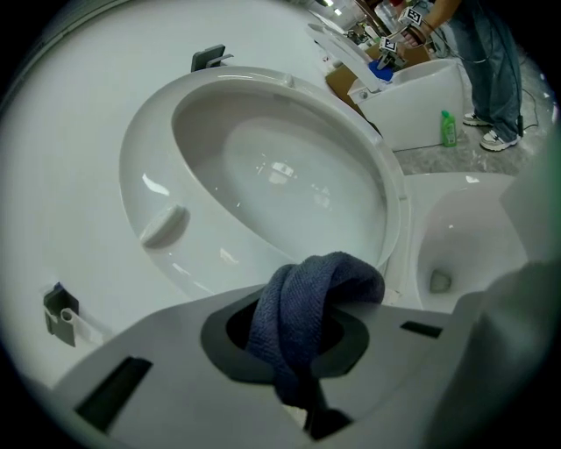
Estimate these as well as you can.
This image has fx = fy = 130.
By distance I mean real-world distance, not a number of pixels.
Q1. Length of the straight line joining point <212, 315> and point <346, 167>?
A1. 26.8 centimetres

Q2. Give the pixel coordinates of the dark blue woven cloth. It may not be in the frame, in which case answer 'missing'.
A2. <322, 279>

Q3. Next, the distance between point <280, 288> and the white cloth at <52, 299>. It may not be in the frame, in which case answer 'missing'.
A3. missing

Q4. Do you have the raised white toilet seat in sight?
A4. yes

